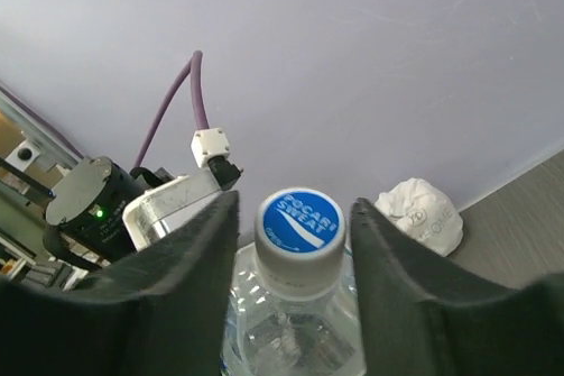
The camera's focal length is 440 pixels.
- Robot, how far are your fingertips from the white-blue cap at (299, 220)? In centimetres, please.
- 1.6 centimetres
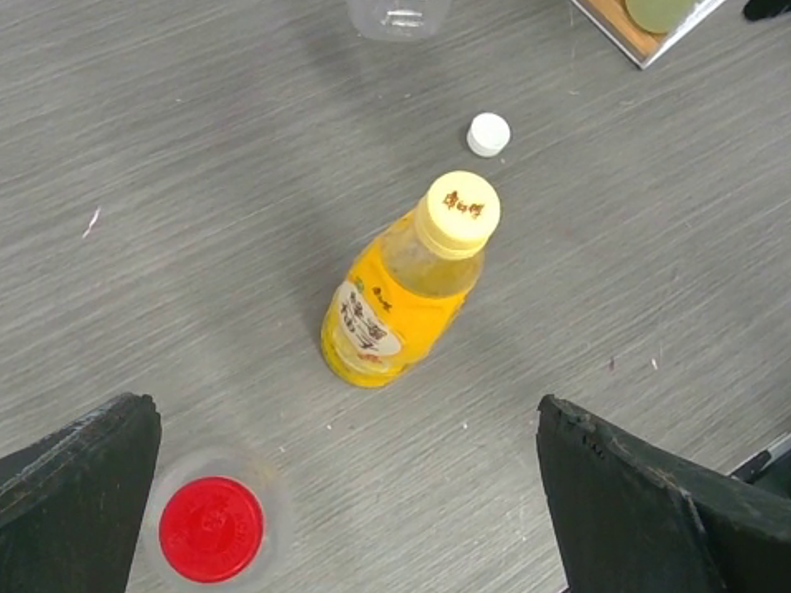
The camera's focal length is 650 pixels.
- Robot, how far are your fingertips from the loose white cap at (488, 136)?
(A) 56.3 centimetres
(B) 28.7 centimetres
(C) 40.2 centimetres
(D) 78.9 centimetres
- C
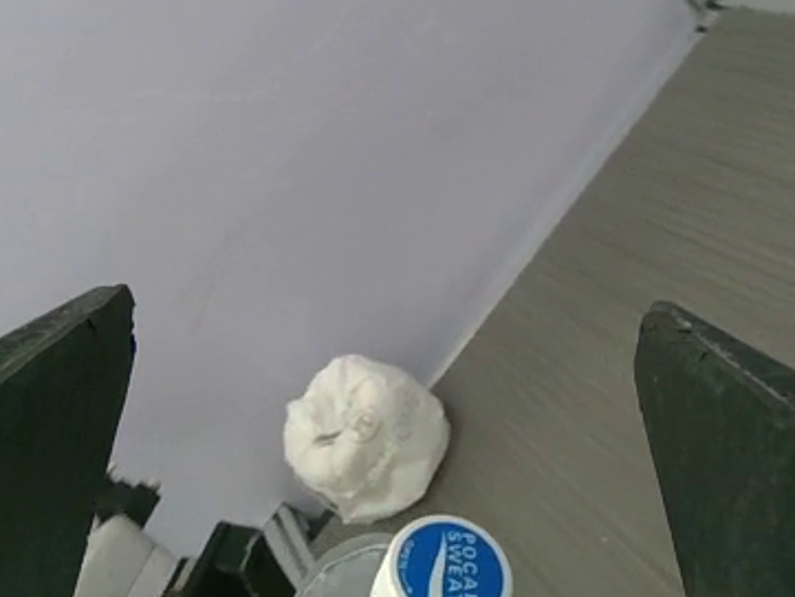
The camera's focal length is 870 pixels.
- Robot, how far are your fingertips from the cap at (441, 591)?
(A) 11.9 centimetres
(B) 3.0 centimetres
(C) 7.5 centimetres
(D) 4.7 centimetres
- C
